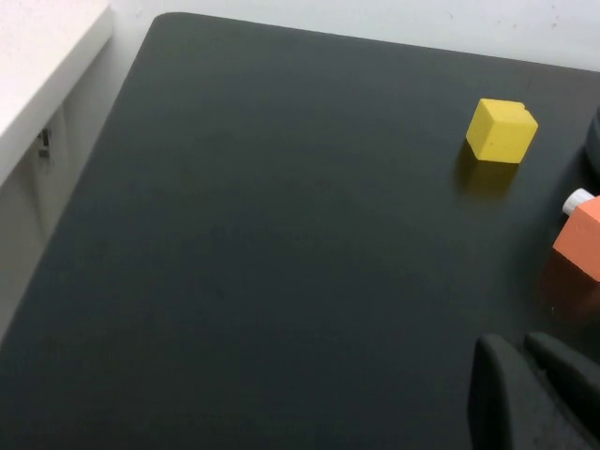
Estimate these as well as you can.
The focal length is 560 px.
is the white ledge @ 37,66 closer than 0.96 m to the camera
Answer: Yes
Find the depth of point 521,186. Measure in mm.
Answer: About 449 mm
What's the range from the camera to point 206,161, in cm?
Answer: About 42 cm
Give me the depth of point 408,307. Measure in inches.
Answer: About 13 in
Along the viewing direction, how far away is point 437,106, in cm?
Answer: About 54 cm
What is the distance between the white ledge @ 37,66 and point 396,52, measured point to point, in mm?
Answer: About 361 mm
